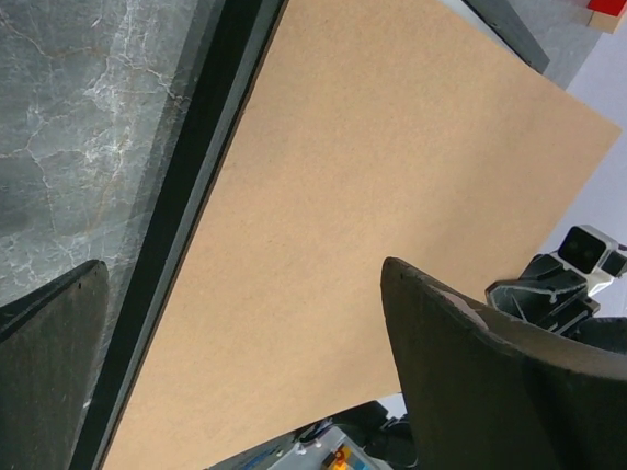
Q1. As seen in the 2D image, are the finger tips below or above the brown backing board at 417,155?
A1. below

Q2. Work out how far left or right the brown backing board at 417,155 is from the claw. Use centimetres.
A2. right 9.7 cm

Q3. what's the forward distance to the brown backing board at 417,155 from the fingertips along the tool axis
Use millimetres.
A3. 111 mm

